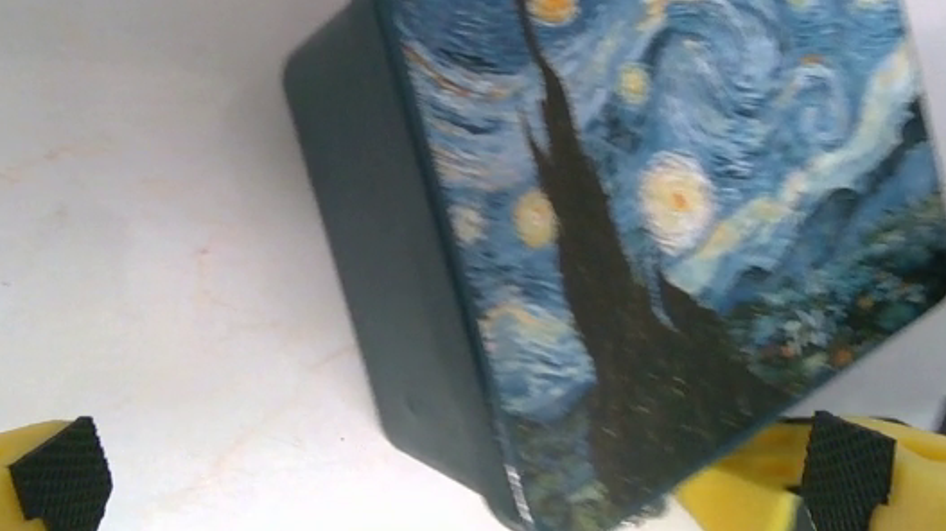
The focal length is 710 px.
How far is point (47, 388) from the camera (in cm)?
16.5
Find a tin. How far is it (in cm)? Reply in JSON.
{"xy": [670, 176], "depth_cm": 16.0}
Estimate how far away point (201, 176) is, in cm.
18.5
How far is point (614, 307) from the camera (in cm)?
14.9
